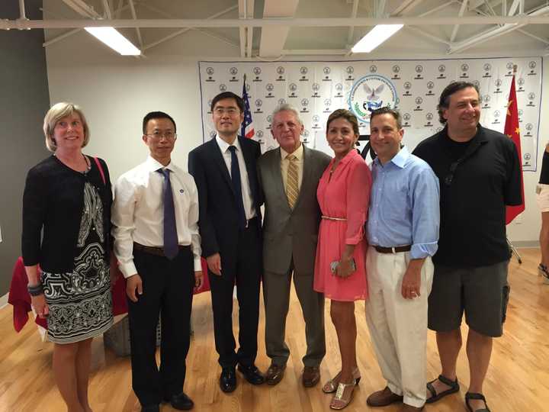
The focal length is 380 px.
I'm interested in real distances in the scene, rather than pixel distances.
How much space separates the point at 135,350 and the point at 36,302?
61 cm

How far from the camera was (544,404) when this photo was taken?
237 centimetres

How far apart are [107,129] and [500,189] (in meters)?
5.44

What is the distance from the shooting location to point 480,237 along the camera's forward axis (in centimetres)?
208

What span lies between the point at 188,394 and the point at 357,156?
1.92 metres

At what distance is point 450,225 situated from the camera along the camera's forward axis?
2.13 meters

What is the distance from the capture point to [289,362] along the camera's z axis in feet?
9.68

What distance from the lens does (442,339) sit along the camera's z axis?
241 centimetres

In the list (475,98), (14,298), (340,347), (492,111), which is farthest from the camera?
(492,111)

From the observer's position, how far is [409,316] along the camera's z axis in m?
2.10

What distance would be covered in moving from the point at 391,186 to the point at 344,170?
302 mm

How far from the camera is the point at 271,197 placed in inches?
97.2

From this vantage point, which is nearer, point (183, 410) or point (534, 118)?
point (183, 410)

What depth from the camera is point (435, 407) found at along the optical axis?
7.71 ft

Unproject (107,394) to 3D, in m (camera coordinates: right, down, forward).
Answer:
(-1.13, 1.28, 2.57)

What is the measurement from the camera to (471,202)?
2.07 m

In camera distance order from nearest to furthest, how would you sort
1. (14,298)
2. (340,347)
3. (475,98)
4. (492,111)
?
(475,98), (340,347), (14,298), (492,111)

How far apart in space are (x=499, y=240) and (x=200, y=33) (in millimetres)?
5153

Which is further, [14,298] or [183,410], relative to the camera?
[14,298]

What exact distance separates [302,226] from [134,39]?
4.61 m

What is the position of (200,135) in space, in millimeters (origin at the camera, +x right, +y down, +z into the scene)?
(-1165, -1105, 5922)

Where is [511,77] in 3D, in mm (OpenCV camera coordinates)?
(3781, -2052, 6035)

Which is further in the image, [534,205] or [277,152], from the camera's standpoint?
[534,205]
